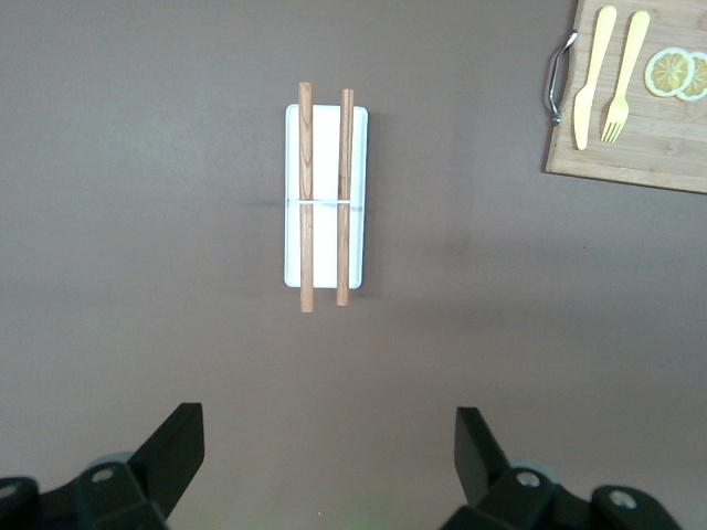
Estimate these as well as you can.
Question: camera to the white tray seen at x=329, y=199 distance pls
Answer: It's roughly 20.4 in from the lens.

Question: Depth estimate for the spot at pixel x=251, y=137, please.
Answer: The camera is 22.2 in from the spot at pixel x=251, y=137.

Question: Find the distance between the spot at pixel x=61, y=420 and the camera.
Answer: Its depth is about 24.5 in.

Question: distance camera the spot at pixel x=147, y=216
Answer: I'd say 22.7 in.

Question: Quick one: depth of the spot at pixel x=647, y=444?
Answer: The depth is 26.2 in.

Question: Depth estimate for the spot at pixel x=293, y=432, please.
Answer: That's 25.1 in.

